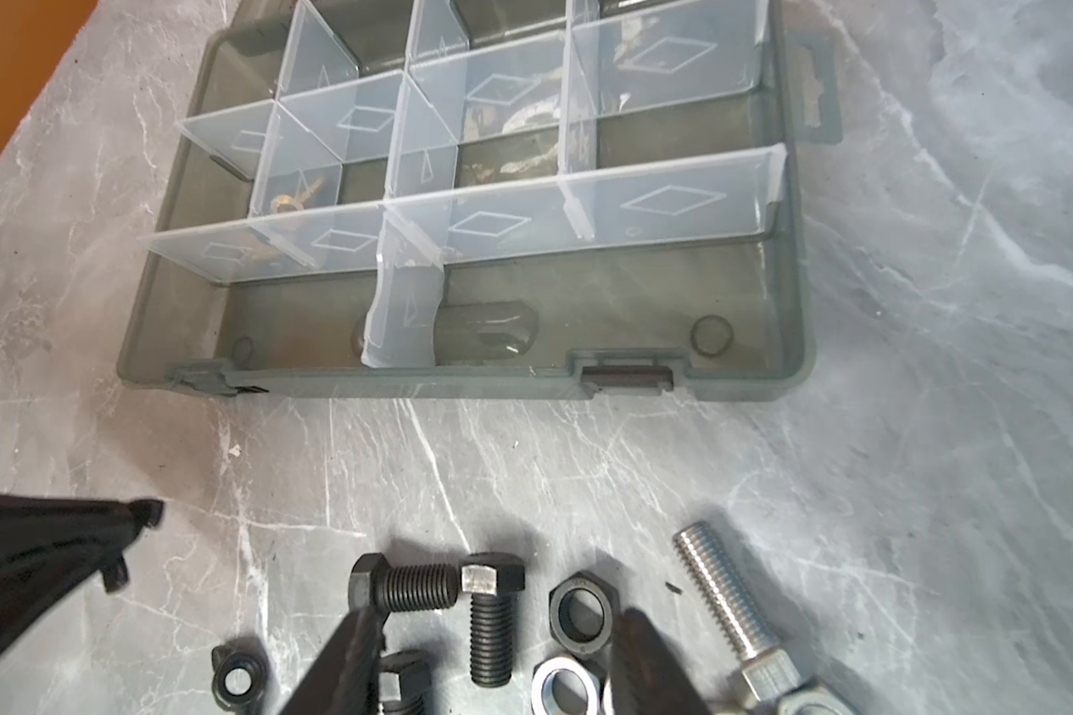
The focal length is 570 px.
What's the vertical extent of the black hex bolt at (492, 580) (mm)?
As it sits, the black hex bolt at (492, 580) is 25 mm tall.
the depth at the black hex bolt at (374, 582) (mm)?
The distance between the lens and the black hex bolt at (374, 582) is 223 mm.
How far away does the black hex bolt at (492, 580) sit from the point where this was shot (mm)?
The black hex bolt at (492, 580) appears at a camera distance of 204 mm.
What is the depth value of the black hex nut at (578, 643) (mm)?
The distance from the camera to the black hex nut at (578, 643) is 196 mm.
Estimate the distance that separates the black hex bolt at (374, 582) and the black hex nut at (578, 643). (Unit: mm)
As the crow flies, the black hex bolt at (374, 582) to the black hex nut at (578, 643) is 81 mm.
